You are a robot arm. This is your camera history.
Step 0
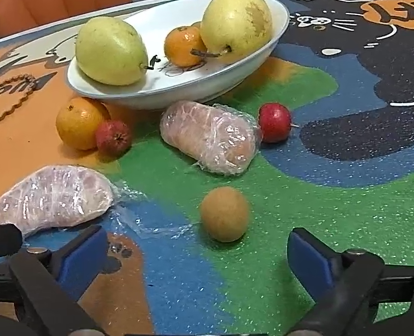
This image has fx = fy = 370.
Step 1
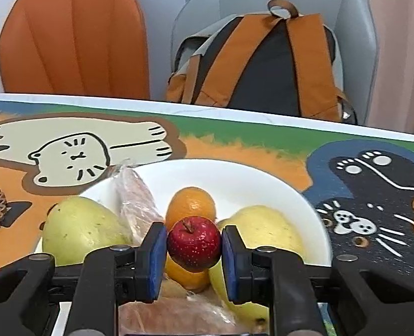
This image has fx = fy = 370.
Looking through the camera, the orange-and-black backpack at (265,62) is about 68.2 centimetres away.
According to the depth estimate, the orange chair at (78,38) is 104.9 centimetres from the camera.
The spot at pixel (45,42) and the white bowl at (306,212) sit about 104.8 centimetres from each other.
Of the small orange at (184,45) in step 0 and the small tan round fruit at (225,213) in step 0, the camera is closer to the small tan round fruit.
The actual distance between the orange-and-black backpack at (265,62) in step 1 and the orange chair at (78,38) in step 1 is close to 65.4 centimetres.
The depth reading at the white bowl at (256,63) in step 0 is 26.5 centimetres.
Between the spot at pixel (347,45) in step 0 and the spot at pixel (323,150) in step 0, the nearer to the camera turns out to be the spot at pixel (323,150) in step 0.
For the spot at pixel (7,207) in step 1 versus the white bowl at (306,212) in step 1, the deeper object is the spot at pixel (7,207) in step 1.
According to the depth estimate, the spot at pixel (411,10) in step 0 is 34.7 centimetres from the camera.
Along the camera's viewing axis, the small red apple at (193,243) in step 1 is 12.4 centimetres out.
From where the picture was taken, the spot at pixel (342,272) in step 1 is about 8.6 centimetres away.
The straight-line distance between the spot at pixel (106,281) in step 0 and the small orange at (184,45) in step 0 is 21.1 centimetres.
